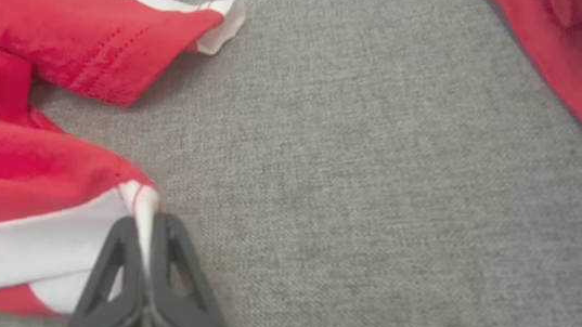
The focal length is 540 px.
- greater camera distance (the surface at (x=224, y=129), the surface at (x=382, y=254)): The surface at (x=224, y=129)
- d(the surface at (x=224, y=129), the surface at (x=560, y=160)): 78 mm
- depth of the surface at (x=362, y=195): 131 mm
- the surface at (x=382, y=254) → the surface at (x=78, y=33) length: 99 mm
